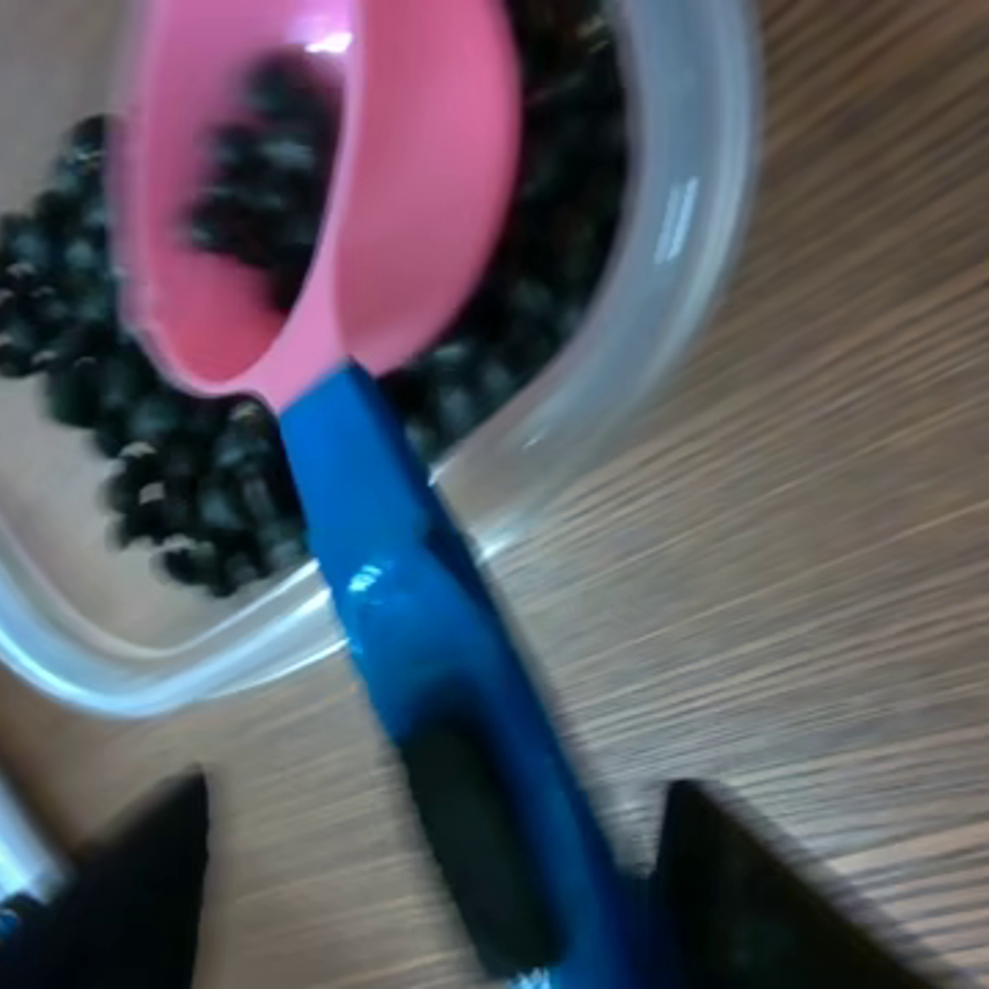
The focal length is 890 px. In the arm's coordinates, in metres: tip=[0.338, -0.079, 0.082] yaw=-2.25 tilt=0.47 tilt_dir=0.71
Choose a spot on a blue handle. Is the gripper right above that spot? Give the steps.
Blue handle: pixel (435, 655)
Spot straight below the gripper: (444, 819)
Gap right in the picture ~ -0.002 m
Gap up in the picture ~ 0.017 m
Picture right, in the arm's axes = (cos(yaw), sin(yaw)) = (cos(-2.25), sin(-2.25)) = (-0.628, -0.778)
Picture up, in the arm's axes = (-sin(yaw), cos(yaw)) = (0.778, -0.628)
Move = gap right * picture right + gap up * picture up = -0.002 * (-0.628, -0.778) + 0.017 * (0.778, -0.628) = (0.014, -0.009) m
Goal = tip + move = (0.338, -0.079) + (0.014, -0.009) = (0.352, -0.088) m
Length of the move = sqrt(0.014**2 + (-0.009)**2) = 0.017 m
Lined up (within 0.02 m)? 0.017 < 0.02, so yes
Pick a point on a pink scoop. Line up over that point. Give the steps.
Pink scoop: pixel (429, 105)
Spot straight below the gripper: (444, 819)
Gap right in the picture ~ -0.022 m
Gap up in the picture ~ 0.073 m
Picture right, in the arm's axes = (cos(yaw), sin(yaw)) = (cos(-2.25), sin(-2.25)) = (-0.628, -0.778)
Picture up, in the arm's axes = (-sin(yaw), cos(yaw)) = (0.778, -0.628)
Move = gap right * picture right + gap up * picture up = -0.022 * (-0.628, -0.778) + 0.073 * (0.778, -0.628) = (0.071, -0.029) m
Goal = tip + move = (0.338, -0.079) + (0.071, -0.029) = (0.409, -0.108) m
Length of the move = sqrt(0.071**2 + (-0.029)**2) = 0.077 m
Lined up to begin with (within 0.02 m)? 0.077 >= 0.02, so no
